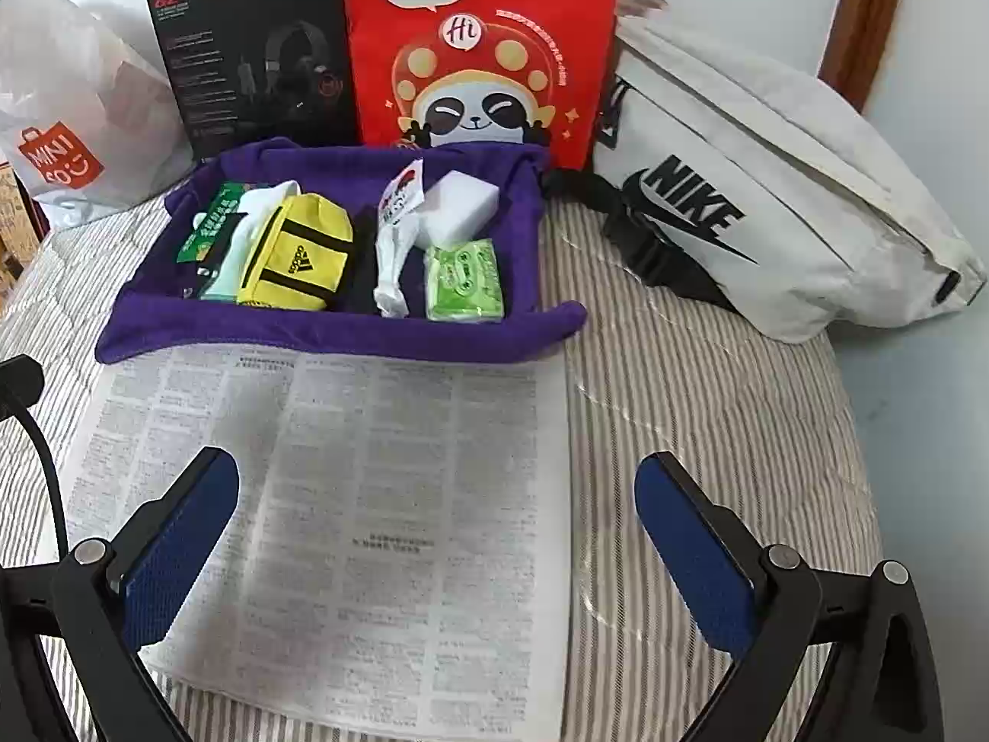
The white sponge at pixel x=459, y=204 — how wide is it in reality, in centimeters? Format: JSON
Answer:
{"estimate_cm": 5.6}
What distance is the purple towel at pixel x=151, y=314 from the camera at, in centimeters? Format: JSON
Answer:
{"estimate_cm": 32.9}
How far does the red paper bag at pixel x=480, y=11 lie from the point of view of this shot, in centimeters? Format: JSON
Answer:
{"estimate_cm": 33.2}
